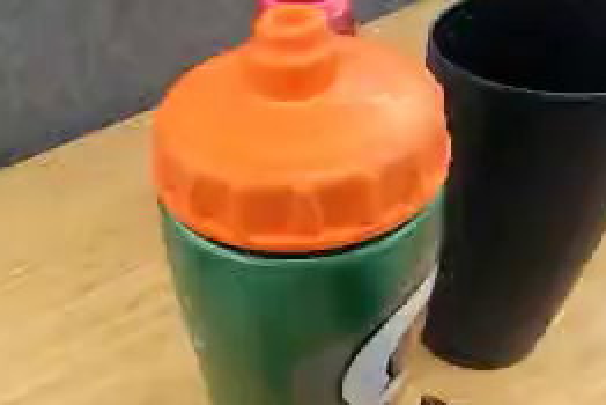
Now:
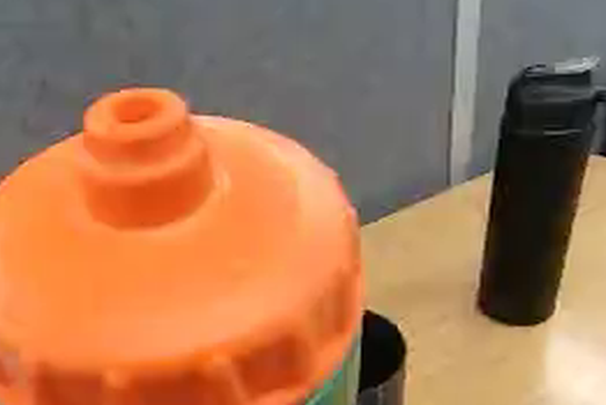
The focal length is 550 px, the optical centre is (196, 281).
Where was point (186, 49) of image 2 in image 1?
out of view
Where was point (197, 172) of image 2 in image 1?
moved
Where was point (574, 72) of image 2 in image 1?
out of view
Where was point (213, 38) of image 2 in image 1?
out of view
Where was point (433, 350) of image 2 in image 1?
hidden
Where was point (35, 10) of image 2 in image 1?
out of view
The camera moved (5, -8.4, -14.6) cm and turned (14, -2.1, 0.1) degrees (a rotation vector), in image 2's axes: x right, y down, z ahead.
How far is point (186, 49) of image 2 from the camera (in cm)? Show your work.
Same point in image 1: out of view, so can't triangulate
Depth by eye ≈ 61.4 cm
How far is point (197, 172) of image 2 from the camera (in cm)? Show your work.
Same point in image 1: it moved, so can't triangulate
Depth by eye ≈ 7.9 cm
